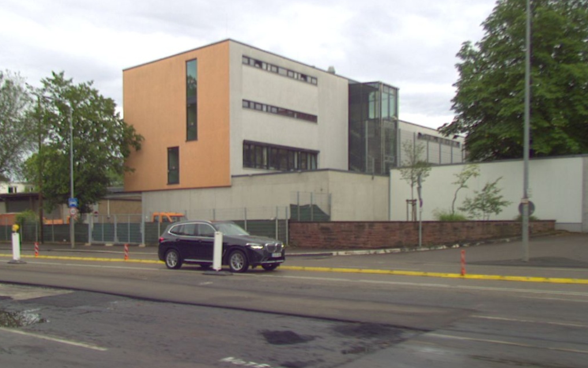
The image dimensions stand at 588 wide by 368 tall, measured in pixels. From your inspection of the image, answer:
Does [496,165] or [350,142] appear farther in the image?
[350,142]

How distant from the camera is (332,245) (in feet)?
102

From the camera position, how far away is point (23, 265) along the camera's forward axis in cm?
2272

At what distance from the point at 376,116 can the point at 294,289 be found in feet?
133

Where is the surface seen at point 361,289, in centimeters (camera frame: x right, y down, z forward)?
(151, 233, 1321)

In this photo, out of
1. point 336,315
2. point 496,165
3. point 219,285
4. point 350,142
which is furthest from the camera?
point 350,142

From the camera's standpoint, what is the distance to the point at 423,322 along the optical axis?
367 inches

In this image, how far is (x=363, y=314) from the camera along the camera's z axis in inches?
395

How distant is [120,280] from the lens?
15566mm

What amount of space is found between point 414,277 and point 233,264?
541cm

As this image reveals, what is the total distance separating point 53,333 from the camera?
3930 cm

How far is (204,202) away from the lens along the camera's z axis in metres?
42.1

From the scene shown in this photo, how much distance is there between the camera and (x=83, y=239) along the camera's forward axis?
41854mm

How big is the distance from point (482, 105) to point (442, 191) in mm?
5888

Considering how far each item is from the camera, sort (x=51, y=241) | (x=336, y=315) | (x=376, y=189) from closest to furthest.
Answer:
(x=336, y=315)
(x=376, y=189)
(x=51, y=241)

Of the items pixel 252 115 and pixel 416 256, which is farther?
pixel 252 115

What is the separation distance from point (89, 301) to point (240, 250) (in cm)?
680

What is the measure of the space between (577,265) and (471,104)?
69.9 feet

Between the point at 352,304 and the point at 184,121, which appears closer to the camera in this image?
the point at 352,304

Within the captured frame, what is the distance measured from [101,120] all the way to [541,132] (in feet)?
102

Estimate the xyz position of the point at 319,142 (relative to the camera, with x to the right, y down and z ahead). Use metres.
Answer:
(2.05, -3.41, 50.20)

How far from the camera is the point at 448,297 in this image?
38.5 ft

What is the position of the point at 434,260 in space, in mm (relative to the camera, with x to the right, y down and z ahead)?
(6047, 3277, 26018)
